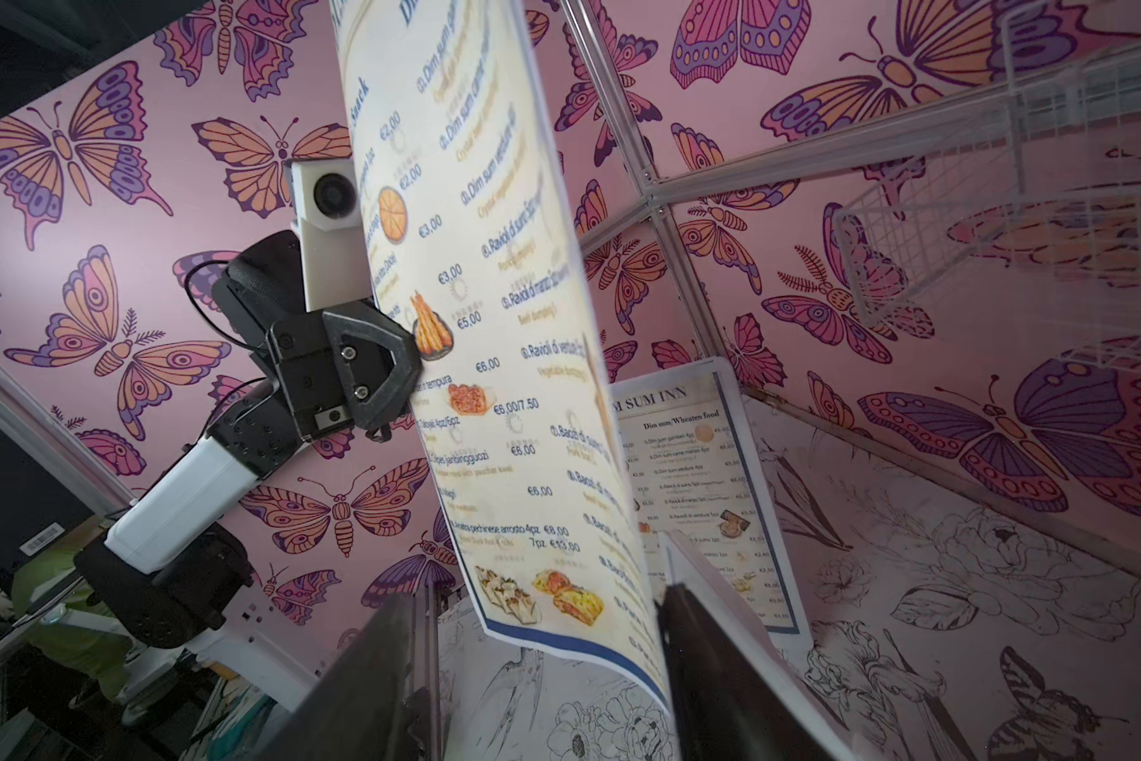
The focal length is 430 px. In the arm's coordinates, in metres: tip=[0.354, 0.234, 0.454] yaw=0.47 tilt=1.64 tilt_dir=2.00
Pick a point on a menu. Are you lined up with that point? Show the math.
Menu: pixel (477, 273)
Spot straight below the gripper: below the image
Gap right in the image: about 0.010 m
Gap up in the image: about 0.067 m
Image right, in the arm's axes = (cos(yaw), sin(yaw)) = (cos(0.47), sin(0.47)) = (0.892, 0.453)
Image up, in the arm's axes = (-sin(yaw), cos(yaw)) = (-0.453, 0.892)
Move = gap right * image right + gap up * image up = 0.010 * (0.892, 0.453) + 0.067 * (-0.453, 0.892) = (-0.021, 0.064) m
Goal = tip + move = (0.354, 0.234) + (-0.021, 0.064) = (0.333, 0.298) m
Length of the move = sqrt((-0.021)^2 + 0.064^2) = 0.067 m
Lined up (within 0.02 m)? 0.067 >= 0.02, so no
